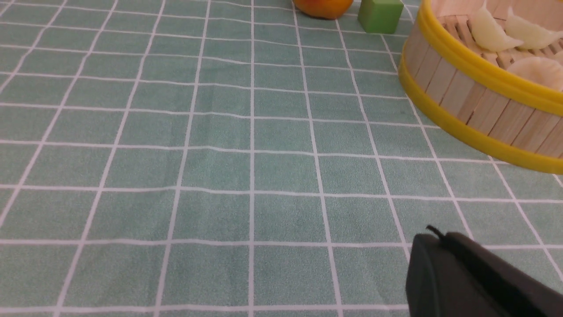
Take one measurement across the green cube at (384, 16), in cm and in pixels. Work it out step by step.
Real span ≈ 4.6 cm
Edges: (358, 16), (400, 16)
Apparent span = 400 - 358 = 42 px
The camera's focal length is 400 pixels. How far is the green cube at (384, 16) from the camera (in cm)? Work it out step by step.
Depth = focal length * real span / apparent span = 400 * 4.6 / 42 = 43.8 cm
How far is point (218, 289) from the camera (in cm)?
21.5
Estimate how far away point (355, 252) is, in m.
0.24
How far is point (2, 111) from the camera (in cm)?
29.2
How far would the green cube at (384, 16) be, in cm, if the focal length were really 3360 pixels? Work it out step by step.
Depth = focal length * real span / apparent span = 3360 * 4.6 / 42 = 368.0 cm
